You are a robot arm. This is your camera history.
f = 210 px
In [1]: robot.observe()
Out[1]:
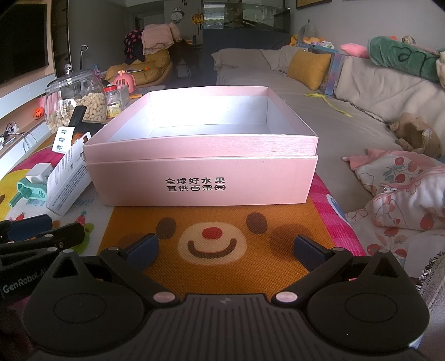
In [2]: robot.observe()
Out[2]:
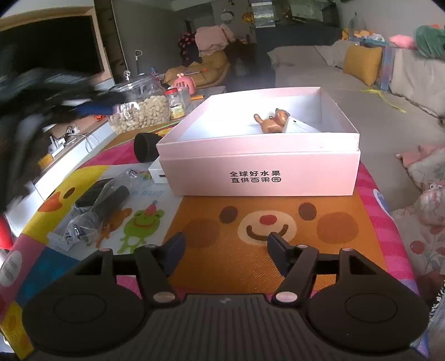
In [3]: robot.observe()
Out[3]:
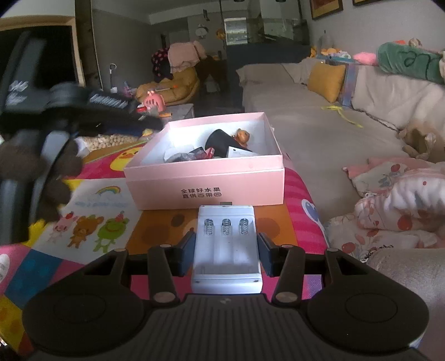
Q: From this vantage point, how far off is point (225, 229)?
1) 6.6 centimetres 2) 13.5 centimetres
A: 2) 13.5 centimetres
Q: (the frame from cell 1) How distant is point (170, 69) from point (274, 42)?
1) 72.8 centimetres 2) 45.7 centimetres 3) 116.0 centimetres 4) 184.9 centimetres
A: 3) 116.0 centimetres
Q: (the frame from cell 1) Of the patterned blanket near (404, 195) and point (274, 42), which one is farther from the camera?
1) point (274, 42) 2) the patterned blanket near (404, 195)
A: 1) point (274, 42)
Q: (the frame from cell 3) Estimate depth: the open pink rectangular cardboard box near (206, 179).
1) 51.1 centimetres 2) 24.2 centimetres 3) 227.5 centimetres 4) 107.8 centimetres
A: 2) 24.2 centimetres
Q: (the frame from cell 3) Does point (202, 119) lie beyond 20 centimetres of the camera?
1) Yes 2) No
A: 1) Yes
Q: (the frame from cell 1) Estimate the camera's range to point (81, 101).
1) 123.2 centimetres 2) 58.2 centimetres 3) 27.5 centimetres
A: 2) 58.2 centimetres
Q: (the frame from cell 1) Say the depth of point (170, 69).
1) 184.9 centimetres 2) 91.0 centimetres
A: 1) 184.9 centimetres
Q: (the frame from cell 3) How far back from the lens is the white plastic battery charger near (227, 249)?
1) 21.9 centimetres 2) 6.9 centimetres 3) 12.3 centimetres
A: 3) 12.3 centimetres
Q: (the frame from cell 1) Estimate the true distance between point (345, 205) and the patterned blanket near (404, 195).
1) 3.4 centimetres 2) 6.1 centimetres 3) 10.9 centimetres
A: 3) 10.9 centimetres
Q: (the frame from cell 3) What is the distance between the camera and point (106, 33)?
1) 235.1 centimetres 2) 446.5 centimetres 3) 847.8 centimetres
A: 1) 235.1 centimetres
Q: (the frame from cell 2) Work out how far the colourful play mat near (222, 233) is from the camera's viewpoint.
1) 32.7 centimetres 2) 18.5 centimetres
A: 2) 18.5 centimetres
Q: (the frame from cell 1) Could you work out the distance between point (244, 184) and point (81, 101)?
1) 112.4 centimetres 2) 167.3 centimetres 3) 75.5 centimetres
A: 3) 75.5 centimetres
